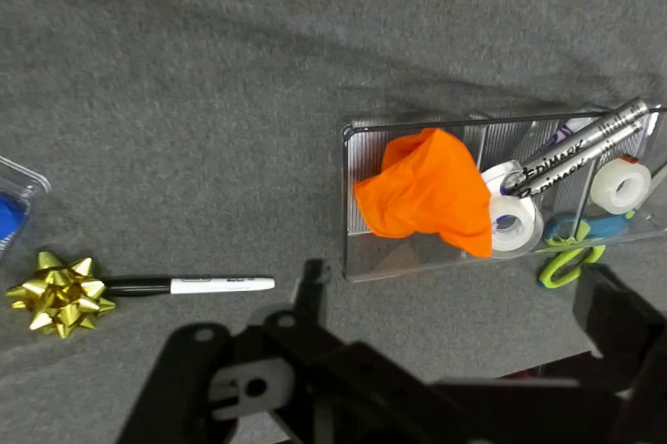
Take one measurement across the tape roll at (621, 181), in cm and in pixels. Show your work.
Real size ≈ 5.3 cm
Edges: (605, 209), (637, 161)
Apparent size = √((637 - 605)² + (209 - 161)²) = 58 px
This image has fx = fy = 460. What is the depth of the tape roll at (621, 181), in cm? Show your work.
Distance = focal length · real size / apparent size = 460 · 5.3 / 58 = 42.0 cm
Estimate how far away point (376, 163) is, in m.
0.384
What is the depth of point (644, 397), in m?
0.083
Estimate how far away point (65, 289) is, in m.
0.352
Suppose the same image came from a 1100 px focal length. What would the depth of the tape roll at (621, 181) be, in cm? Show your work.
Distance = focal length · real size / apparent size = 1100 · 5.3 / 58 = 100.5 cm
